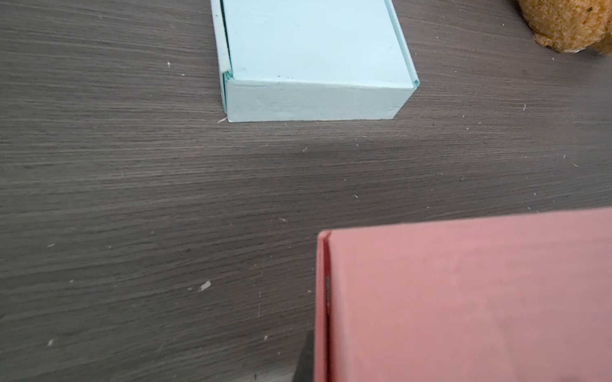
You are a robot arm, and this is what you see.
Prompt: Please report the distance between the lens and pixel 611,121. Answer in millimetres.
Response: 357 millimetres.

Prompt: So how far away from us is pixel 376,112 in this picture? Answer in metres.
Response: 0.238 metres.

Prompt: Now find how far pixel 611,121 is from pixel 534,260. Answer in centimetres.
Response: 50.7 centimetres.

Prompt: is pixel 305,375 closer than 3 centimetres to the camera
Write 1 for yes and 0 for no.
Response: 0

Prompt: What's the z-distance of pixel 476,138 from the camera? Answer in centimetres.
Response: 27.3 centimetres.

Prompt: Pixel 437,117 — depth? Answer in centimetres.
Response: 26.8 centimetres.

